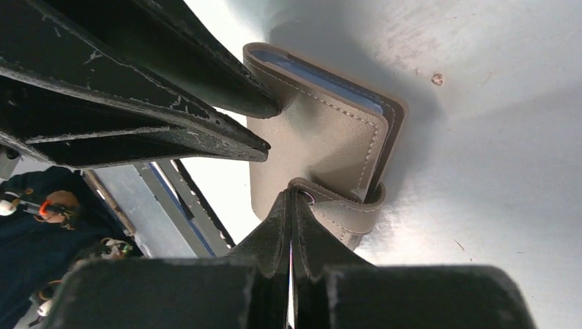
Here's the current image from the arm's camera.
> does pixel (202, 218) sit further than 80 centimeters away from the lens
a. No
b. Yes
a
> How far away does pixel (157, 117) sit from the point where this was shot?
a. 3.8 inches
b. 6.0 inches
a
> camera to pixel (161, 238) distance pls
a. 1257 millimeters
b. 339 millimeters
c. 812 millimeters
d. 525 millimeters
d
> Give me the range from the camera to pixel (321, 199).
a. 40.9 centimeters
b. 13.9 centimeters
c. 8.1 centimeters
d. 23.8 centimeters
b
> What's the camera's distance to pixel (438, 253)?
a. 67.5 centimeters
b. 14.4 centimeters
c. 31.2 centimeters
b
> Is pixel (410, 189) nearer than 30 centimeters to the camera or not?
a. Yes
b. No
a
